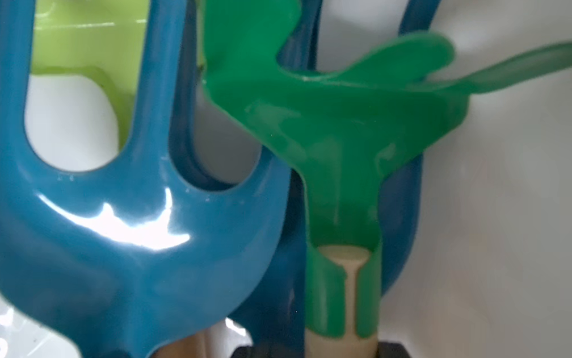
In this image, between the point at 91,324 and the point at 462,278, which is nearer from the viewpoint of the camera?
the point at 91,324

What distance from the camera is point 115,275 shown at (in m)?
0.091

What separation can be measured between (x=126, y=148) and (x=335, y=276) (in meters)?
0.053

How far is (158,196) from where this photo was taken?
8.9cm

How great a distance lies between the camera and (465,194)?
0.372 ft

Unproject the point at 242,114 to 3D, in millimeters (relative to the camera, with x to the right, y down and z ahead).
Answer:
(-9, -13, 81)

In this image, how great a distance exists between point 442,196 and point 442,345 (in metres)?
0.044

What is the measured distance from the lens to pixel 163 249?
0.090 meters

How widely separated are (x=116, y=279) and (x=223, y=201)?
0.098 feet

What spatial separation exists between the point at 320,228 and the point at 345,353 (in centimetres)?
2.4

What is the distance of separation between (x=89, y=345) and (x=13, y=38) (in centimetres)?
6.6

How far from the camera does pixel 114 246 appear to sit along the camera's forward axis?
9.0 centimetres

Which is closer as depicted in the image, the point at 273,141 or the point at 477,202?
the point at 273,141

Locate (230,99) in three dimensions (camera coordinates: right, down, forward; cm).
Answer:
(-1.1, -1.6, 8.1)

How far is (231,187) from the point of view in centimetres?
9.2

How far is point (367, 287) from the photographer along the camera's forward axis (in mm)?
81

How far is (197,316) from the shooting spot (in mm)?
92

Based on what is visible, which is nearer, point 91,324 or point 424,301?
point 91,324

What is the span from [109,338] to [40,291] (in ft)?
0.061

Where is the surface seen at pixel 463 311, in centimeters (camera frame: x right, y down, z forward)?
(5.6, 3.8, 11.9)

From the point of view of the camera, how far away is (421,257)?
11.8 cm
